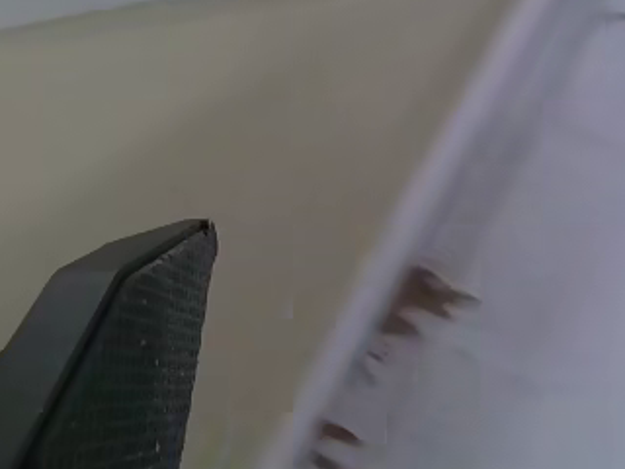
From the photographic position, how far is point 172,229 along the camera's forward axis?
0.098 m

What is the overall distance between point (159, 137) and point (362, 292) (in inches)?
2.23

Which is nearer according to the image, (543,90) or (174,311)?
(174,311)

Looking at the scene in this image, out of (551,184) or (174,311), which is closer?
(174,311)

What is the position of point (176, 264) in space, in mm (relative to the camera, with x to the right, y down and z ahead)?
(-15, 3, 91)

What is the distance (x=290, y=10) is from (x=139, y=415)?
0.437 feet

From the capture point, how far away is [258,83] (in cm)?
18.0

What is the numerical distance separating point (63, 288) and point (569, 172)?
12.5 cm

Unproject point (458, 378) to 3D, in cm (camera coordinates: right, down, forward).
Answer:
(2.9, 2.8, 15.0)

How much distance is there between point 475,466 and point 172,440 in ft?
0.247

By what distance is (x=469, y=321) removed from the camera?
0.508 feet

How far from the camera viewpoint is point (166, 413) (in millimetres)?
86

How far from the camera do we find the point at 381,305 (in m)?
0.158

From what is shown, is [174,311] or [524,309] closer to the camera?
[174,311]

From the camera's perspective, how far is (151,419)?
0.267ft

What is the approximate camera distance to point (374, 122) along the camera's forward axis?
0.177m

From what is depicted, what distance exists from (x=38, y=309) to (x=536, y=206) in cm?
11.9

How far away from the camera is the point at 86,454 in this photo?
0.067 metres

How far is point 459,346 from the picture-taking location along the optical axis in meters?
0.152

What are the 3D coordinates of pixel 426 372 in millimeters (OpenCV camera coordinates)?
(23, 27, 151)
